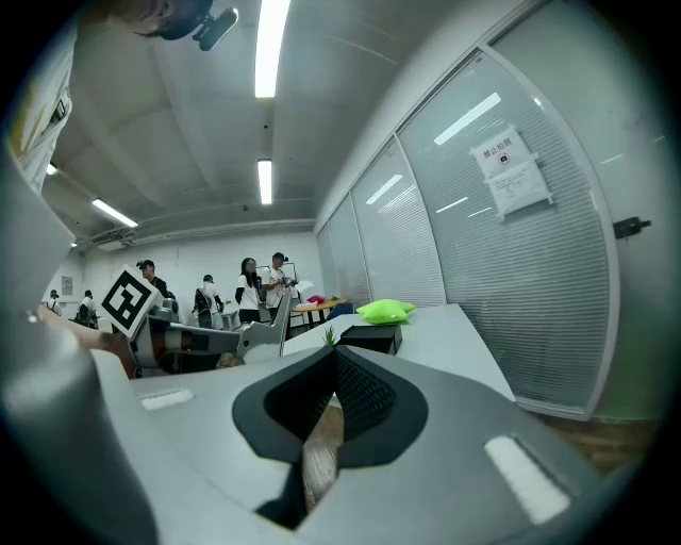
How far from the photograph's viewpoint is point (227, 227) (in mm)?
3203

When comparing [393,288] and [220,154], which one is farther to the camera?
[220,154]

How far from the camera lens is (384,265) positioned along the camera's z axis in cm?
176.0

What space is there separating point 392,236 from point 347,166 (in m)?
1.377

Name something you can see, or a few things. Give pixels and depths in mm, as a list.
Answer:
- box (370, 339): 606 mm

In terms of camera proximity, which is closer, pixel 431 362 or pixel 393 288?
pixel 431 362

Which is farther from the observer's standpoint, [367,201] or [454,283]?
[367,201]

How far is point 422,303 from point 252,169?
3730 millimetres

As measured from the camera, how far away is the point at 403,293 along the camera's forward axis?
1.528 meters

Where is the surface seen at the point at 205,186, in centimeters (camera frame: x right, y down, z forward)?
(-301.9, -186.3, 276.2)

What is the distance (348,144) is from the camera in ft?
6.550

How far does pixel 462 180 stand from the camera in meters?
0.833

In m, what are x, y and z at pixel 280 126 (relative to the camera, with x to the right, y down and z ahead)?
(-0.950, -2.276, 1.966)

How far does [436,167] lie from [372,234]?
40.12 inches

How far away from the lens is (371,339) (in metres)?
0.603

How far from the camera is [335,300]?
9.051ft

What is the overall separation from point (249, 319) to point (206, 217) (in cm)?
323.3

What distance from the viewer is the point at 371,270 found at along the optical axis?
2.004 meters
